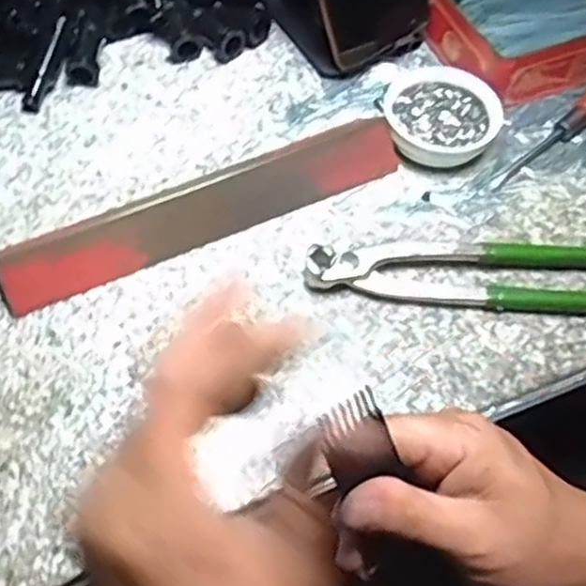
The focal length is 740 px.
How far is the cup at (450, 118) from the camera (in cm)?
48.9
